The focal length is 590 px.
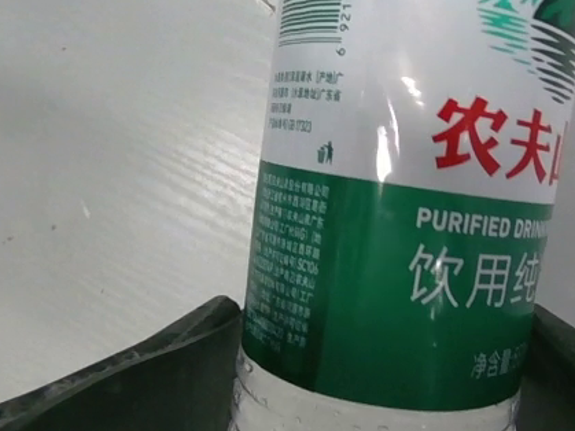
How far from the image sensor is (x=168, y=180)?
0.643 ft

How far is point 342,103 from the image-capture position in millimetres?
97

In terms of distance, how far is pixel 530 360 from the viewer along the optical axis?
0.112 meters

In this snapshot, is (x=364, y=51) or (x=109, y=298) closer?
(x=364, y=51)

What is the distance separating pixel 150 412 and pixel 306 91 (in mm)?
57

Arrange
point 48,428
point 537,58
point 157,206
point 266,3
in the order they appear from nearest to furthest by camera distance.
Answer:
1. point 48,428
2. point 537,58
3. point 266,3
4. point 157,206

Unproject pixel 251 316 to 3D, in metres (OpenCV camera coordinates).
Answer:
(-0.006, 0.019, 0.114)

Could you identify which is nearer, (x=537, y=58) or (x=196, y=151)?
(x=537, y=58)

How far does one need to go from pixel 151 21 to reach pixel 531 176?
13.1 cm

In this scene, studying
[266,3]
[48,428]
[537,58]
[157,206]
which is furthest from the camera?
[157,206]

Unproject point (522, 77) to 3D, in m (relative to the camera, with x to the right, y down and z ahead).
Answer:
(0.038, -0.023, 0.093)

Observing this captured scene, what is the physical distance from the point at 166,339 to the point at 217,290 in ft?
0.272

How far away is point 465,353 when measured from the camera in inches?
3.82

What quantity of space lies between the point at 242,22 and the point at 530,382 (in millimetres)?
127

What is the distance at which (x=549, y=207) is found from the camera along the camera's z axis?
0.347ft

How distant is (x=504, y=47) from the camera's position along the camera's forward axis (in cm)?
9.2

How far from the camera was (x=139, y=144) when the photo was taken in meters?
0.196

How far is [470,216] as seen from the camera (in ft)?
0.309

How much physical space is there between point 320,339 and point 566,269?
0.100 m

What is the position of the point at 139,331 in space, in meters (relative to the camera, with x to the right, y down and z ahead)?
(-0.049, 0.040, 0.210)

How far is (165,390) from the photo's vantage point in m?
0.098

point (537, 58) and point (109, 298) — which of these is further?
point (109, 298)

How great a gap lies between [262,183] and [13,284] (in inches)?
5.58
